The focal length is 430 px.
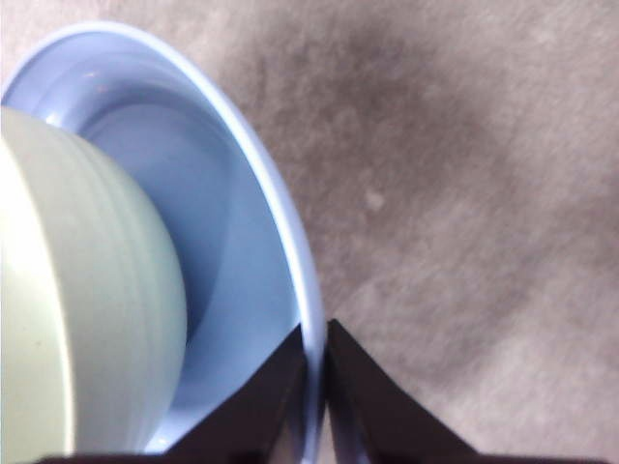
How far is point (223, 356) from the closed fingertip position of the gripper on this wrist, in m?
0.037

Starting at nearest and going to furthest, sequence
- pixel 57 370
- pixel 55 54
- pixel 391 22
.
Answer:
pixel 57 370 < pixel 55 54 < pixel 391 22

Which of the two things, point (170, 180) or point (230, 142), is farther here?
point (170, 180)

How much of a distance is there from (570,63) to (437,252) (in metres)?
0.085

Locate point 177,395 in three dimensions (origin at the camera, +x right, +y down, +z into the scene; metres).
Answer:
(-0.048, 0.056, 0.149)

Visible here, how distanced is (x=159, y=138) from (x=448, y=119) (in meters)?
0.114

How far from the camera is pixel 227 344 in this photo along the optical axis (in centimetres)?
14.0

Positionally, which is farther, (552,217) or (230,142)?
(552,217)

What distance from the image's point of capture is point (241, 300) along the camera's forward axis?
136 millimetres

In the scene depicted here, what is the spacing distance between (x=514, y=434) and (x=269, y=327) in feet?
0.351

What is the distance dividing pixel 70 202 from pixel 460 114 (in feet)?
0.479

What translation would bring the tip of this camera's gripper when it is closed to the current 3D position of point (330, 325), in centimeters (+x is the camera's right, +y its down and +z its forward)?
(0.3, -0.4, -0.6)

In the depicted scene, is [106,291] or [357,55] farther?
[357,55]

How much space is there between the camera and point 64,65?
145 millimetres

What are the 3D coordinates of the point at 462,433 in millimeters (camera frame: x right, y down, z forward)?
(58, 81, 174)

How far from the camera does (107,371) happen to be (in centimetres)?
9.1

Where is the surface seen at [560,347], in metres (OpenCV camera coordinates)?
(0.088, 0.043, 0.159)

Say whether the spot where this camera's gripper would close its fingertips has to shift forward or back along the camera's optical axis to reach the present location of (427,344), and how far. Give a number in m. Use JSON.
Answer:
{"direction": "forward", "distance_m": 0.058}

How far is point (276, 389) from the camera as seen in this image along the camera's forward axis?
8.5 centimetres

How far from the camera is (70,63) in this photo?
0.145m

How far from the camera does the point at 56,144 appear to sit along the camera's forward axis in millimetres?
103

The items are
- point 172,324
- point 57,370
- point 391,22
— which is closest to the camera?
point 57,370

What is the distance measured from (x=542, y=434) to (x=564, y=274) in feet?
0.196

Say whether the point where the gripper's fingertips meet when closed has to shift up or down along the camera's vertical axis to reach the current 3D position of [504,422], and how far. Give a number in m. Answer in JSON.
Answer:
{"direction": "down", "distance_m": 0.044}

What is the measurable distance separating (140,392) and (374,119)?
0.476 ft

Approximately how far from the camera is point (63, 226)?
3.57 inches

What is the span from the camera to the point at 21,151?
0.093 metres
